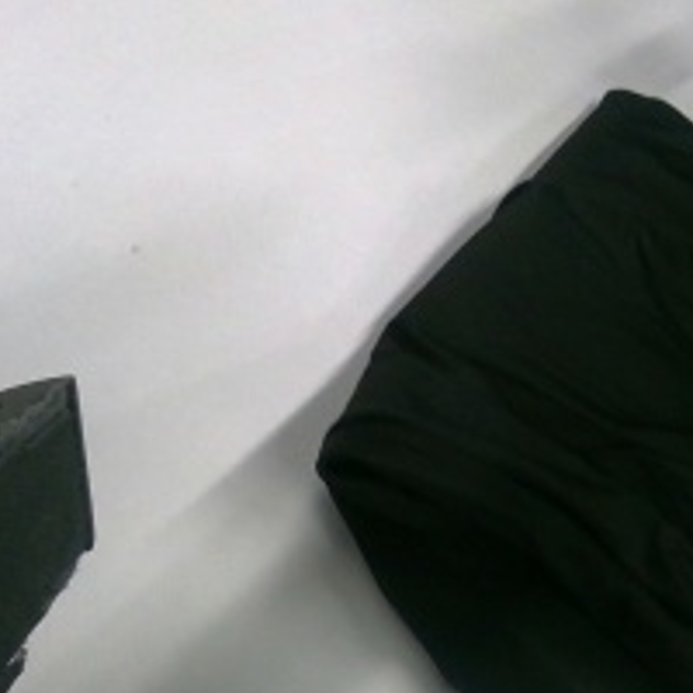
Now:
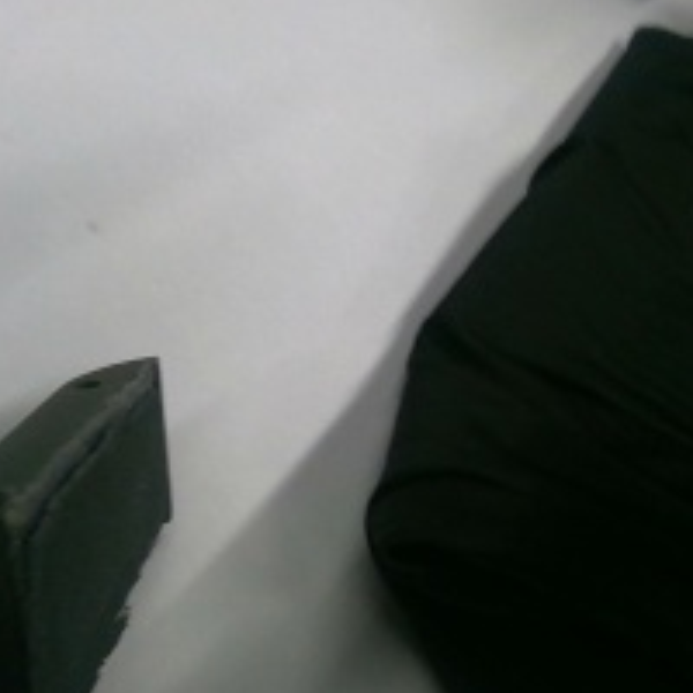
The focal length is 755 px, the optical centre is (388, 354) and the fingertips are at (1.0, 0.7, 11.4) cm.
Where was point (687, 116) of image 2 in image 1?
[635, 162]
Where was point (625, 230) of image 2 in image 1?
[573, 257]
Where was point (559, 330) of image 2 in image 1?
[503, 333]
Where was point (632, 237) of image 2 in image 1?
[579, 262]
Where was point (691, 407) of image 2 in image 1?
[616, 398]
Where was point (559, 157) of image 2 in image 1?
[513, 196]
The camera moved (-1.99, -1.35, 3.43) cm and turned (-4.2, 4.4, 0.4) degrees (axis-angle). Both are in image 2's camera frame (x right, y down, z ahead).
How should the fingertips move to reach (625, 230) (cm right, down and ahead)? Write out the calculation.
Same point in image 1: (573, 257)
Lens distortion: small
Corrected for the turn = (573, 257) rotated by (4.2, -4.4, -0.4) degrees = (514, 201)
Parallax in x = 514 - 625 = -111 px
Pixels from centre = 514 - 388 = 126 px
Depth = (focal length · move right - pixels from centre · move ahead) / parallax = (755 · (-1.99) - 126 · 3.43) / (-111) = (-1502.45 - 432.18) / (-111) = -1934.63 / (-111) = 17.4 cm
Right of the camera = (x - centre x) · depth / focal length = (625 - 388) · 17.4 / 755 = 5.5 cm
Down from the camera = (y - centre y) · depth / focal length = (230 - 354) · 17.4 / 755 = -2.9 cm
Offset = (right, down, depth) - fingertips = (5.5, -2.9, 17.4) - (1.0, 0.7, 11.4) = (4.5, -3.6, 6.0) cm
Between the fingers? no
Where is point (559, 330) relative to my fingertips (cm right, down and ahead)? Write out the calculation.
Same point in image 1: (503, 333)
Lens distortion: small
Corrected for the turn = (503, 333) rotated by (4.2, -4.4, -0.4) degrees = (444, 277)
Parallax in x = 444 - 559 = -115 px
Pixels from centre = 444 - 388 = 56 px
Depth = (focal length · move right - pixels from centre · move ahead) / parallax = (755 · (-1.99) - 56 · 3.43) / (-115) = (-1502.45 - 192.08) / (-115) = -1694.53 / (-115) = 14.7 cm
Right of the camera = (x - centre x) · depth / focal length = (559 - 388) · 14.7 / 755 = 3.3 cm
Down from the camera = (y - centre y) · depth / focal length = (330 - 354) · 14.7 / 755 = -0.5 cm
Offset = (right, down, depth) - fingertips = (3.3, -0.5, 14.7) - (1.0, 0.7, 11.4) = (2.3, -1.2, 3.3) cm
Between the fingers? no
